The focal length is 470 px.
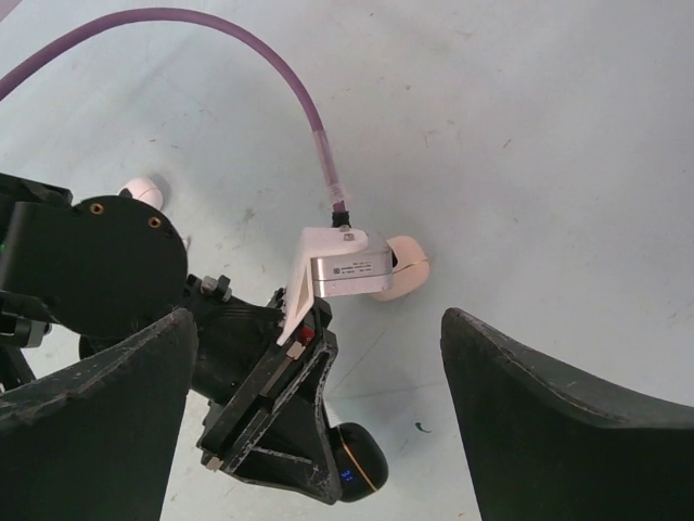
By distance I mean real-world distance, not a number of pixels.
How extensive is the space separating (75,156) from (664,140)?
56.8cm

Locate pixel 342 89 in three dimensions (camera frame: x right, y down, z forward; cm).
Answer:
(-0.5, -16.4, 45.0)

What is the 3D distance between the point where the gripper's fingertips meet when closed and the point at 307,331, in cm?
10.0

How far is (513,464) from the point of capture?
0.096 m

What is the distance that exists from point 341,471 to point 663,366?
0.232 metres

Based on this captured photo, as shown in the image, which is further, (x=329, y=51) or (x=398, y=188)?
(x=329, y=51)

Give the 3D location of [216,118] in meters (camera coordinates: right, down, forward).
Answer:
(-0.136, -0.147, 0.476)

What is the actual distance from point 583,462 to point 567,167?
1.176 ft

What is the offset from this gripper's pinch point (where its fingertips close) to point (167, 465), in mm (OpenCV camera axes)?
(-38, 36, -29)

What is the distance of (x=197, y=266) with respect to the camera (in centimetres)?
43.4

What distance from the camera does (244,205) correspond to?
440 mm

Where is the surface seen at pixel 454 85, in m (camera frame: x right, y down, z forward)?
(0.096, -0.157, 0.425)

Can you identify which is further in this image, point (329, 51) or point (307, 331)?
point (329, 51)

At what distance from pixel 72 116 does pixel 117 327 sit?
469mm

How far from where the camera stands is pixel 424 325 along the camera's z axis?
14.72 inches

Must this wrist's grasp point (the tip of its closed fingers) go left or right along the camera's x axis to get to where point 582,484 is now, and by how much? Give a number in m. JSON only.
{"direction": "right", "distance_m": 0.045}

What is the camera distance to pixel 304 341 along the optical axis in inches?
9.61

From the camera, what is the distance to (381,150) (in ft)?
1.390

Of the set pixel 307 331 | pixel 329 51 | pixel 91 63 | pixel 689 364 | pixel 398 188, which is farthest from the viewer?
pixel 91 63

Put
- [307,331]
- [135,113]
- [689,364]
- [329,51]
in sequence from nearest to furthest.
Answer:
[307,331] → [689,364] → [329,51] → [135,113]

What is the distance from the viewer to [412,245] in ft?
1.225

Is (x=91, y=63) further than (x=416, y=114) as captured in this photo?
Yes

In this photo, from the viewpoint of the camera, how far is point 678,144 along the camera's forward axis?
369 mm

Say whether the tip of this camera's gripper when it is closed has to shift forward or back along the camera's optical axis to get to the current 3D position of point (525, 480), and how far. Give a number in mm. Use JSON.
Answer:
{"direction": "back", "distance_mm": 58}

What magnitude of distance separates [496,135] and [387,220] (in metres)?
0.117

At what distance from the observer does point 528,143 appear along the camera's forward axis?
0.395 m

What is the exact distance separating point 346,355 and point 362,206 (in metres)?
0.129
